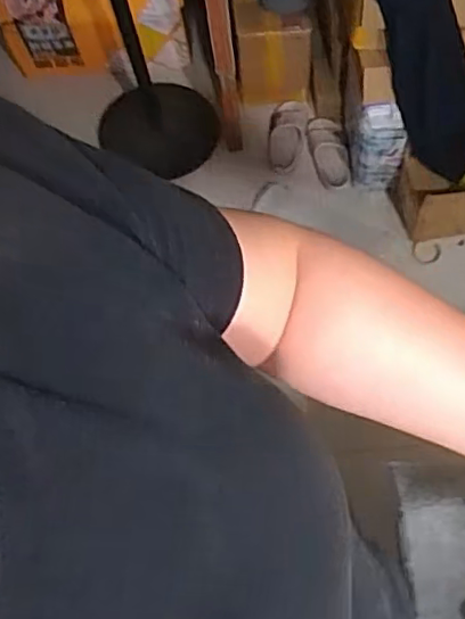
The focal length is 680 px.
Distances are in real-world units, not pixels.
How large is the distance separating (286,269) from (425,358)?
0.106 meters

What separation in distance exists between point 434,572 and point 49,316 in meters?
0.718

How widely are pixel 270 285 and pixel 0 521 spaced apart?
24.6 cm

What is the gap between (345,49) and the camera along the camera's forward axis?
1.792 meters

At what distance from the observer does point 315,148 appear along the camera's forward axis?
1942 mm

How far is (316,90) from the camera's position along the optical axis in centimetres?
193.3

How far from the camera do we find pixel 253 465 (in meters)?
0.276

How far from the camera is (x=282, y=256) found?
1.443ft

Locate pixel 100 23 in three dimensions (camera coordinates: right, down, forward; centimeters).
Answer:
(-37.6, -83.8, 201.1)

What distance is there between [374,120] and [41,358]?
151.5 centimetres

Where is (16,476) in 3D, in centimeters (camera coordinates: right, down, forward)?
(-6.5, 5.1, 22.4)

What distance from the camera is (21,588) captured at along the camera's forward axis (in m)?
0.217

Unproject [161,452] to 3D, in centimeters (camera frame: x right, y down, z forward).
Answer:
(-2.4, 5.1, 25.4)

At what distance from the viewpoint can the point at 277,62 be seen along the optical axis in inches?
75.75

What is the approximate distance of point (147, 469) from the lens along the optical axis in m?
0.250

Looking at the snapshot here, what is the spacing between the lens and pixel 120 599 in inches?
9.25

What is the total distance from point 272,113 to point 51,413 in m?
1.909

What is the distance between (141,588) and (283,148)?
72.33 inches
